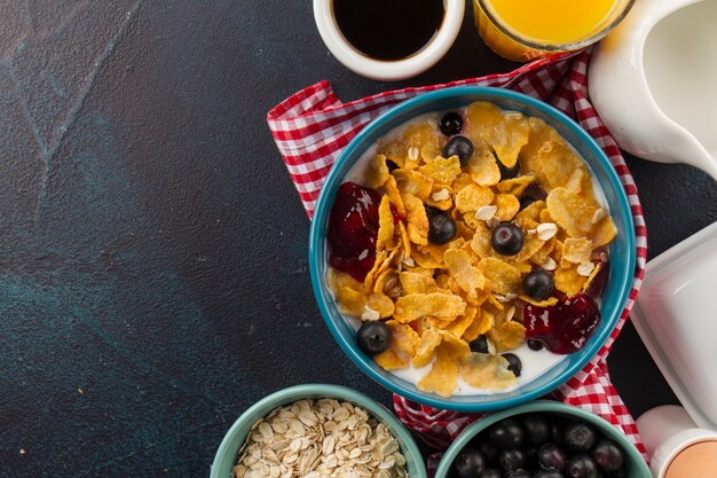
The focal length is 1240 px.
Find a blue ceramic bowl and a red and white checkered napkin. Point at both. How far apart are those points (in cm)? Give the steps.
Blue ceramic bowl: at (616, 248), depth: about 59.0 cm
Red and white checkered napkin: at (545, 80), depth: about 61.5 cm
Gap in the image plane: about 8.8 cm
Depth gap = 61.5 - 59.0 = 2.5 cm
Total distance = sqrt(gap in the image plane^2 + depth gap^2) = sqrt(8.8^2 + 2.5^2) = 9.1 cm
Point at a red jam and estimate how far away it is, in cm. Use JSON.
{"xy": [353, 229], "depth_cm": 58.4}
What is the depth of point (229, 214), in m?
0.66
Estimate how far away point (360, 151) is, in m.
0.59
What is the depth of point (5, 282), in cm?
66.5
